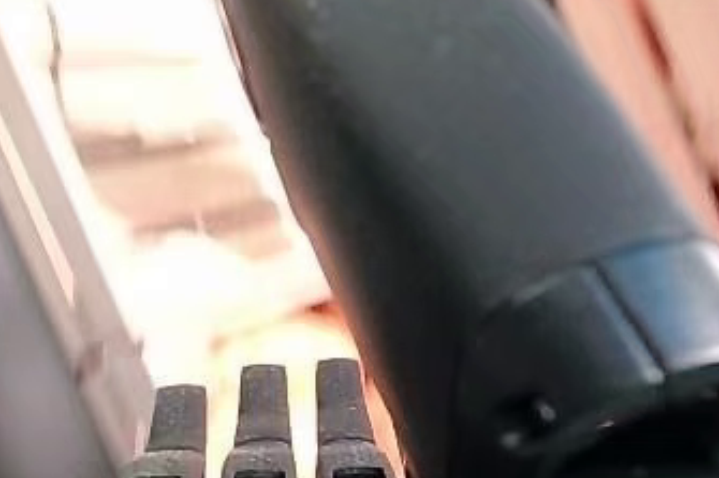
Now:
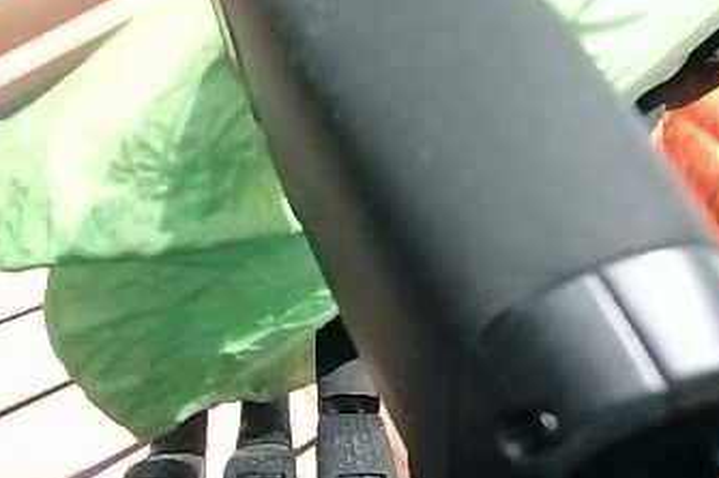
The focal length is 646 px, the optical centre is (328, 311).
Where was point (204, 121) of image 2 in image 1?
out of view
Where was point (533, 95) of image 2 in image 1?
moved
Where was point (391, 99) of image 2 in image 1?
moved
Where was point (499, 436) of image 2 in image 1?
on the gripper
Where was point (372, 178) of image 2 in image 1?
on the gripper
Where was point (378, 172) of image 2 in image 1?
on the gripper
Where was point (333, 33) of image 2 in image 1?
moved
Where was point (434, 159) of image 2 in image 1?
moved
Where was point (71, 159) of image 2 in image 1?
out of view
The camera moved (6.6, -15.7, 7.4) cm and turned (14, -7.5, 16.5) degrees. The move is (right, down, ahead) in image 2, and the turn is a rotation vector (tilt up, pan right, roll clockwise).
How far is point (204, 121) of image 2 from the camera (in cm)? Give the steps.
Match in image 1: out of view, so can't triangulate
Estimated depth ≈ 11.2 cm
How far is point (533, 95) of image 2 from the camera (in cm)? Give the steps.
Match in image 1: it moved, so can't triangulate
Estimated depth ≈ 6.2 cm
